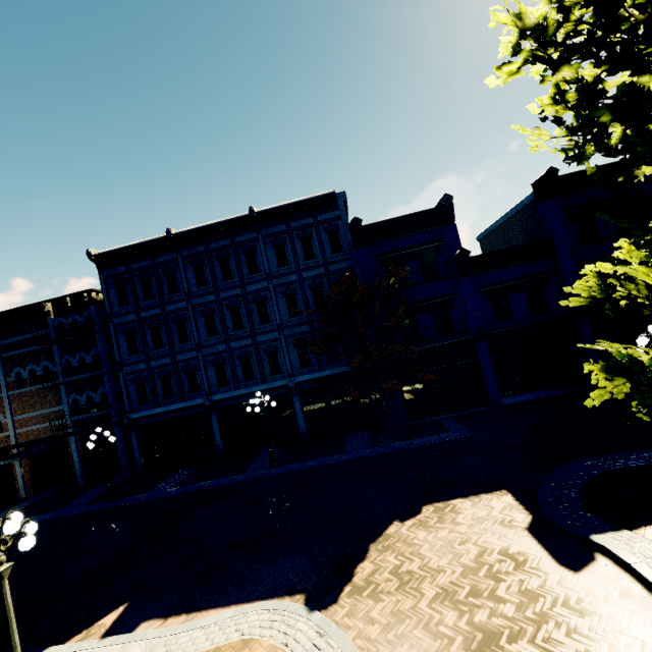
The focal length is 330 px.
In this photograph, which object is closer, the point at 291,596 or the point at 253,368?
the point at 291,596

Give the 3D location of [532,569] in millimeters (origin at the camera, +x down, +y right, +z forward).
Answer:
(4988, 4217, 6664)

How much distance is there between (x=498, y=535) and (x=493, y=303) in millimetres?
12644

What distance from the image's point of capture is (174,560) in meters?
9.95

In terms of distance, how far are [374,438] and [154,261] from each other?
53.1 ft

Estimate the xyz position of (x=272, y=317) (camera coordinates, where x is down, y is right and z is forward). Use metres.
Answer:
(-0.50, -3.11, 18.98)

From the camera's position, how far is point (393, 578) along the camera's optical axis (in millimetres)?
7285

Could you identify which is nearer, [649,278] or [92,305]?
[649,278]

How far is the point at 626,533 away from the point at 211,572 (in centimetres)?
1003

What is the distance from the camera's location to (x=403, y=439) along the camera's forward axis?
15422mm

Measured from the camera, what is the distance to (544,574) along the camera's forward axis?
6.50 m

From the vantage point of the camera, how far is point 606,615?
5426mm

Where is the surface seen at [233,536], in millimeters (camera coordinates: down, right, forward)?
(6821, -2989, 10570)

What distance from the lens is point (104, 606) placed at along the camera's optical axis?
8.57m

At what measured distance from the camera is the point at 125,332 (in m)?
19.7

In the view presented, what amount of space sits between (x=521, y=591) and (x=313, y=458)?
34.4ft

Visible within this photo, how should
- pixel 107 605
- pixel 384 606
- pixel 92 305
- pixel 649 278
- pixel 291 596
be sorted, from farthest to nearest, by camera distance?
pixel 92 305, pixel 107 605, pixel 291 596, pixel 384 606, pixel 649 278

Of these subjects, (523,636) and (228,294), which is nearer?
(523,636)

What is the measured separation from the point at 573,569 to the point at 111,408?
2304 cm

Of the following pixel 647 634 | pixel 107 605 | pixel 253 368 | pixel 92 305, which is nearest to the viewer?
pixel 647 634

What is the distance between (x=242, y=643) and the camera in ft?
21.3

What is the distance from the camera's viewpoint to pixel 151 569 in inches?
384

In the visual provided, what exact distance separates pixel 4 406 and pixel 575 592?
97.3 feet
